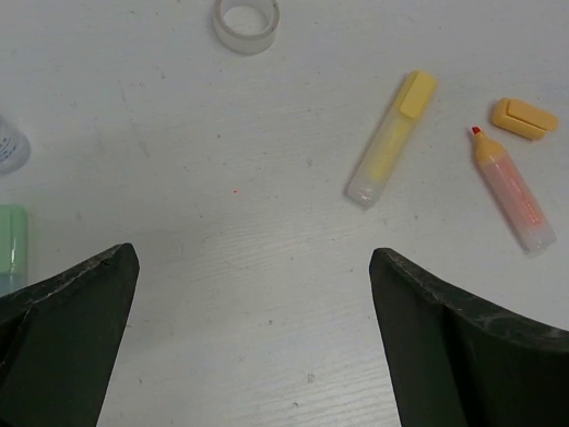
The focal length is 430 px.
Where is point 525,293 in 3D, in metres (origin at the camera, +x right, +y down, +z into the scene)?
(0.179, 0.059, 0.323)

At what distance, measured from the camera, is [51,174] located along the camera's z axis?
29.1 centimetres

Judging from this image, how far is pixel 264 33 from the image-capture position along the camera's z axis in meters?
0.318

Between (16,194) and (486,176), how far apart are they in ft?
1.121

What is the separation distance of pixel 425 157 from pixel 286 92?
0.389ft

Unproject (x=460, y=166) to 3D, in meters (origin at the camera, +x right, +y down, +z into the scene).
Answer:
(0.137, -0.037, 0.338)

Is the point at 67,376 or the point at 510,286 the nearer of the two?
the point at 67,376

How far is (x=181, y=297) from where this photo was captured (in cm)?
28.7

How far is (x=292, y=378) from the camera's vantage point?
0.287m

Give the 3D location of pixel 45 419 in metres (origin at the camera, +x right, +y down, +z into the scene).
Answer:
(-0.052, 0.045, 0.090)

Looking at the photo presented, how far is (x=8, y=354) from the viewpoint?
0.252ft

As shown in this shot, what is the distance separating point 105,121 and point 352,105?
0.186 m

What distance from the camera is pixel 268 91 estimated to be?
327 mm

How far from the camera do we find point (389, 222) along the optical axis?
320 millimetres

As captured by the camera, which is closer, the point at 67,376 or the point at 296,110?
the point at 67,376

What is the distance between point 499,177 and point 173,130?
0.810 feet

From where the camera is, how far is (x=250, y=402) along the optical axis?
280 millimetres

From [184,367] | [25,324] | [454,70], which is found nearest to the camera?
[25,324]

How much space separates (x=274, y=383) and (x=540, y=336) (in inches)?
9.23

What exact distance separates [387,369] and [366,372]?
15mm

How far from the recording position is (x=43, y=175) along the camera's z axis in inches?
11.40

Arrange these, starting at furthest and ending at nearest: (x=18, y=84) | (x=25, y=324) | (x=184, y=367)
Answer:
(x=18, y=84), (x=184, y=367), (x=25, y=324)

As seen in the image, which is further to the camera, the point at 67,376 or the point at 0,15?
the point at 0,15
